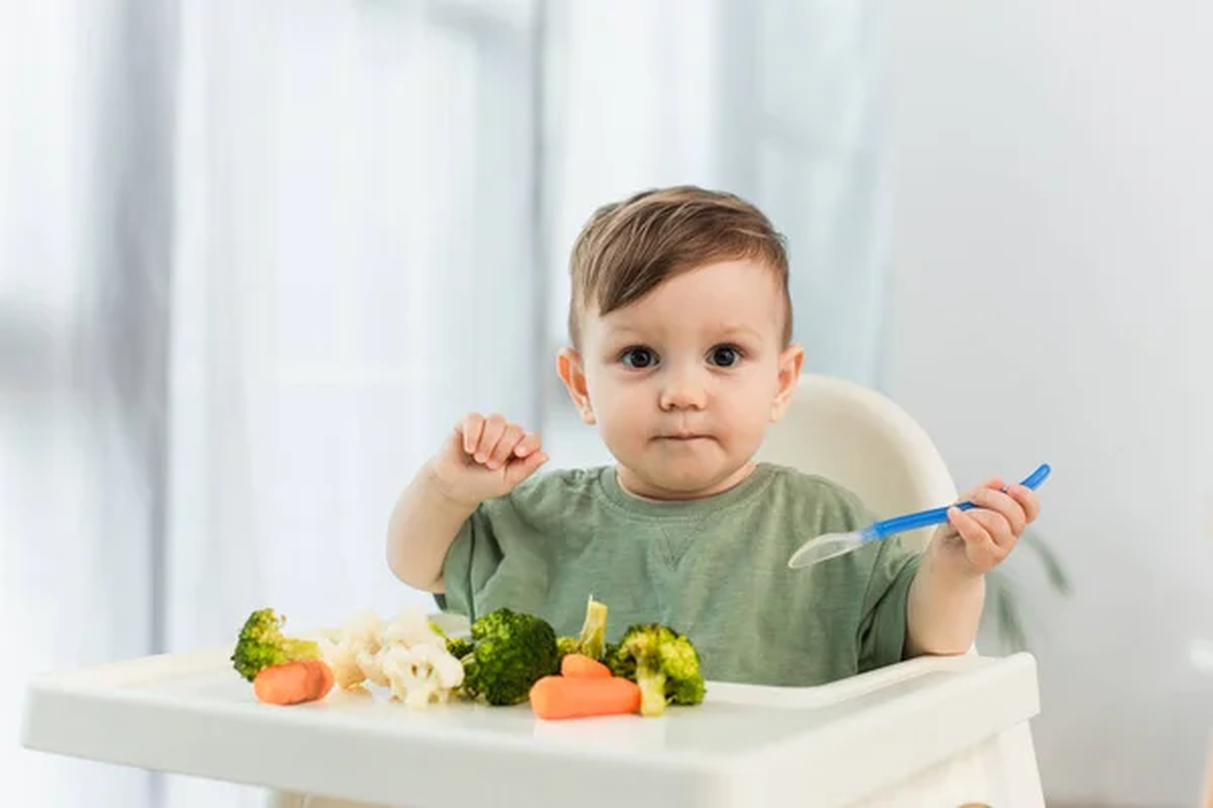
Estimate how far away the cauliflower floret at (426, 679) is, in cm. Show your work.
Edges: (381, 673), (464, 673)
True size ≈ 3.8 cm
Size in the image = 464 - 381 = 83 px
Focal length ≈ 2670 px
Distance from the camera = focal length · true size / size in the image = 2670 · 3.8 / 83 = 122.2 cm
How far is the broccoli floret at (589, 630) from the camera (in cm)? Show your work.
Edges: (590, 596), (590, 658)
True size ≈ 2.9 cm
Size in the image = 658 - 596 = 62 px
Distance from the camera = focal length · true size / size in the image = 2670 · 2.9 / 62 = 124.9 cm
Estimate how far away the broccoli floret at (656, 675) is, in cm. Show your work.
Edges: (633, 626), (688, 706)
True size ≈ 4.4 cm
Size in the image = √((688 - 633)² + (706 - 626)²) = 97 px
Distance from the camera = focal length · true size / size in the image = 2670 · 4.4 / 97 = 121.1 cm
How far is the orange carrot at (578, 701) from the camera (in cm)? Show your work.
Edges: (529, 698), (640, 698)
True size ≈ 4.9 cm
Size in the image = 640 - 529 = 111 px
Distance from the camera = focal length · true size / size in the image = 2670 · 4.9 / 111 = 117.9 cm
